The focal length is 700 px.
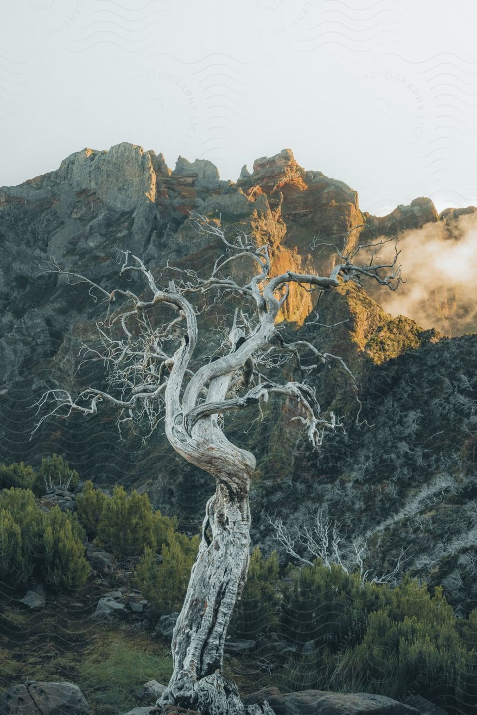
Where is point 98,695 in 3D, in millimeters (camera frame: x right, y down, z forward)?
(-1428, 3435, 7225)

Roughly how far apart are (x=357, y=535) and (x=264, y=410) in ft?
32.0

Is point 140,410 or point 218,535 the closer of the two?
point 218,535

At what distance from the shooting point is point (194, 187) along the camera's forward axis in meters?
57.8

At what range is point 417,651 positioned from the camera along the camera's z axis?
293 inches

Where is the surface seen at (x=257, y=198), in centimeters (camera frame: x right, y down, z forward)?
(135, -1141, 4970)

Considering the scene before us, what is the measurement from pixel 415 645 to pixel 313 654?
130 centimetres

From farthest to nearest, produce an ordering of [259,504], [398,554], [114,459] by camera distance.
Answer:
[114,459] > [259,504] > [398,554]

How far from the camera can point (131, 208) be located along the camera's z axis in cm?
5395

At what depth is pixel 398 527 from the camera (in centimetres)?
1694

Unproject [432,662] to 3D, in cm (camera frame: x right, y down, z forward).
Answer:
(196, 308, 733)

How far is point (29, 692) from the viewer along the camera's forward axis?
6.57 metres

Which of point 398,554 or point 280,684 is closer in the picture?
point 280,684

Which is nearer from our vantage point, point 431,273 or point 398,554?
point 398,554

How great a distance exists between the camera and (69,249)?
177 feet

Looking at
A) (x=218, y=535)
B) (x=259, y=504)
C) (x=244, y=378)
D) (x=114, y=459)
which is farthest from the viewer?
(x=114, y=459)

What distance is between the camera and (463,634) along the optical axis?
8.77 meters

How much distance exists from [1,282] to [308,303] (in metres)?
24.3

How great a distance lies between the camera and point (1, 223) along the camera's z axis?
182ft

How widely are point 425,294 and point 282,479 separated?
16604mm

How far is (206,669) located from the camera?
6386 mm

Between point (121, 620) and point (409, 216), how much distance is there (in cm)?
3174

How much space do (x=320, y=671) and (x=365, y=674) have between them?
63cm
